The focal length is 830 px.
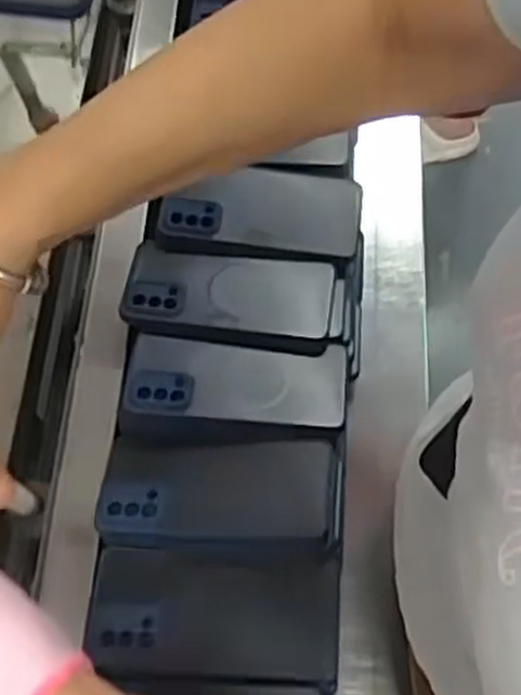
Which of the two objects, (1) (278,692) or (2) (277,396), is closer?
(1) (278,692)

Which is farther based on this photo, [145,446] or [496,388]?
[145,446]

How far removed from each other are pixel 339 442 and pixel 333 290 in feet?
0.417

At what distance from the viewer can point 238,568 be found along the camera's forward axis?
564 mm

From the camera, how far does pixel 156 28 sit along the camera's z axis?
83.6cm

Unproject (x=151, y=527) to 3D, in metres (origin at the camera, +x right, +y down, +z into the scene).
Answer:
(-0.074, 0.122, 0.570)

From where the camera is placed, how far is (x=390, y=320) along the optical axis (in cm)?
77.2

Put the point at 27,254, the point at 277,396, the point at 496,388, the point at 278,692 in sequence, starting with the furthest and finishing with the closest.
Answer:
the point at 277,396, the point at 278,692, the point at 27,254, the point at 496,388

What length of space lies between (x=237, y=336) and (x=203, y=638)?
21.3 centimetres

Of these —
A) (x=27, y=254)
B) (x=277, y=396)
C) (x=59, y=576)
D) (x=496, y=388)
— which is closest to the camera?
(x=496, y=388)

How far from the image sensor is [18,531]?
23.95 inches

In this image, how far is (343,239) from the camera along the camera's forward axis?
693mm

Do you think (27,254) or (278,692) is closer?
(27,254)

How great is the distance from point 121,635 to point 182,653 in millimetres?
41

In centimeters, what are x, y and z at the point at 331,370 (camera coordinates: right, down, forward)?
(5.4, 1.7, 61.8)

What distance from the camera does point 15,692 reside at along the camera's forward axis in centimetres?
32.8

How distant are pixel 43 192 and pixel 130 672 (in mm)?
345

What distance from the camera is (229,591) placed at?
55.9 cm

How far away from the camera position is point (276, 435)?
597mm

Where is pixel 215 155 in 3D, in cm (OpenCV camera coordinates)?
(-2.0, -8.3, 35.4)

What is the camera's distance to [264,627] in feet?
1.807

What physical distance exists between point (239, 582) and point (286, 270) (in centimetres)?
24.2

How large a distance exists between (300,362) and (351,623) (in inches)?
9.56
